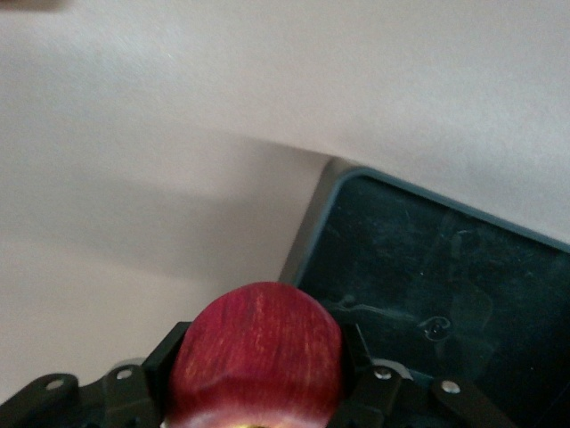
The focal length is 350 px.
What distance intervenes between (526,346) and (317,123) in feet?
0.922

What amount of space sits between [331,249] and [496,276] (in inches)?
5.71

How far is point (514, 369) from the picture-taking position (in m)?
0.325

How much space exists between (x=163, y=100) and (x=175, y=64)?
2.7cm

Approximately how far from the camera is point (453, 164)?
265mm

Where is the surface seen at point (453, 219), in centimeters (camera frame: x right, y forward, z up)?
(13.4, 27.8, -0.2)

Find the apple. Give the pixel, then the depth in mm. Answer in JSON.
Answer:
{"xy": [256, 358], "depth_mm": 104}

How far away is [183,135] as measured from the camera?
26.0 cm

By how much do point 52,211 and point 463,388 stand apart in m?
0.308

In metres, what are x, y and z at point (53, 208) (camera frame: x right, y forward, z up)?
(-0.191, 0.279, 0.008)

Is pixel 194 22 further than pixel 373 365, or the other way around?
pixel 194 22

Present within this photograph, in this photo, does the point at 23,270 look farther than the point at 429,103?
Yes

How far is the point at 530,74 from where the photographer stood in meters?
0.244

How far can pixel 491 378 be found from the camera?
32.8 cm

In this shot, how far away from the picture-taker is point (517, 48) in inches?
9.41

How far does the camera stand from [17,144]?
0.263 metres

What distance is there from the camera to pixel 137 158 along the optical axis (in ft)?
0.871

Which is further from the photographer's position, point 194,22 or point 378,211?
point 378,211
